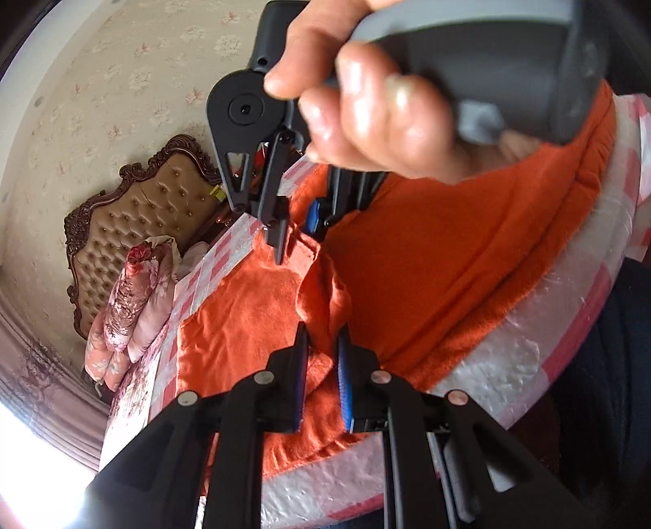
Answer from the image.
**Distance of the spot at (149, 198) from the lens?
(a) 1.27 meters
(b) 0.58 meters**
(a) 1.27 meters

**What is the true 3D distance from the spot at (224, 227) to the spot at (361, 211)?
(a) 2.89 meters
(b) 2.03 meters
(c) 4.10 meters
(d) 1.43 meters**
(d) 1.43 meters

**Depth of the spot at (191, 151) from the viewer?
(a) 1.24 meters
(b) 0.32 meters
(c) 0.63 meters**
(a) 1.24 meters

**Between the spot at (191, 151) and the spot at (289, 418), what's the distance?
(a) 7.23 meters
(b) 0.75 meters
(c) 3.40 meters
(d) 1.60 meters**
(d) 1.60 meters

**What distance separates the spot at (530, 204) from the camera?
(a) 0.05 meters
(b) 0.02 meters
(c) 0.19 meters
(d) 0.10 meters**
(d) 0.10 meters

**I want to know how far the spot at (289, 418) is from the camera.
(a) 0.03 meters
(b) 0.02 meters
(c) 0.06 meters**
(c) 0.06 meters

